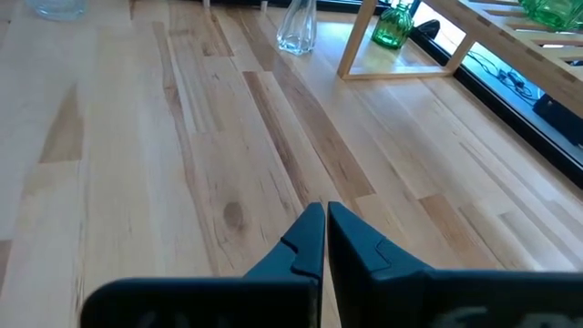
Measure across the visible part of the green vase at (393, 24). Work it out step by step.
Actual size ≈ 6.6 cm
Edges: (379, 17), (409, 33)
Size in pixels = √((409 − 379)² + (33 − 17)²) = 34 px
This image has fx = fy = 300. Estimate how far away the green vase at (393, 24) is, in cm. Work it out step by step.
Distance from the camera = focal length × actual size / size in pixels = 300 × 6.6 / 34 = 58.2 cm
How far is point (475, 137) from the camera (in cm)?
43.9
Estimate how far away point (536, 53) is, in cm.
22.2
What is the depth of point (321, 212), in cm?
9.4
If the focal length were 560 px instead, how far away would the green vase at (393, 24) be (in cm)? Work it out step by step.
Distance from the camera = focal length × actual size / size in pixels = 560 × 6.6 / 34 = 108.7 cm
